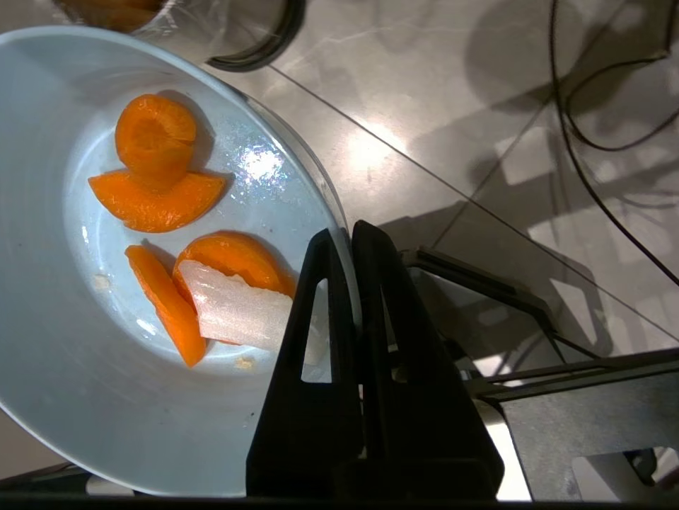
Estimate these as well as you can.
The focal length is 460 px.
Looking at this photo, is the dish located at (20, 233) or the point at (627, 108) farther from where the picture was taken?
The point at (627, 108) sits farther back.
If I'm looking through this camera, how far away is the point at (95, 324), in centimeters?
Estimated at 13.9 centimeters.
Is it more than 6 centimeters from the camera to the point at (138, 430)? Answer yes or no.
Yes.
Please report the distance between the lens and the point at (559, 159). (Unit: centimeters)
It's roughly 69.1 centimeters from the lens.
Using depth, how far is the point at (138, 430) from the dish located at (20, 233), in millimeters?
roughly 66 millimeters
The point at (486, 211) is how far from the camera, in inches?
Its depth is about 28.7 inches.
